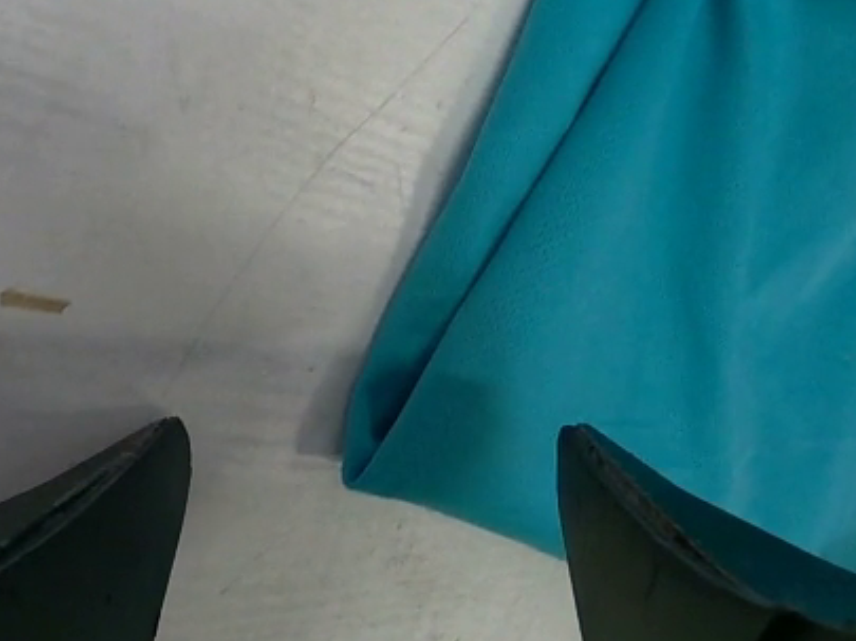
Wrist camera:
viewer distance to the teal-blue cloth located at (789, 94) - 0.209 m
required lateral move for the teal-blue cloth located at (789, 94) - right
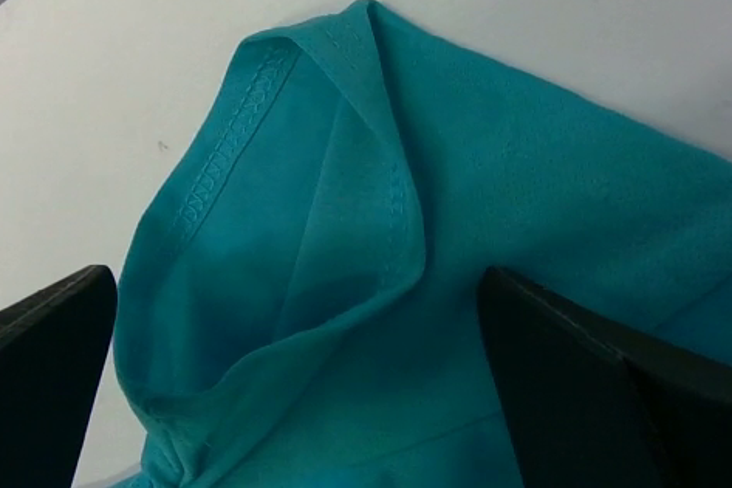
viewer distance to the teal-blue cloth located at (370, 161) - 0.159 m
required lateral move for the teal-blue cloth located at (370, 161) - right
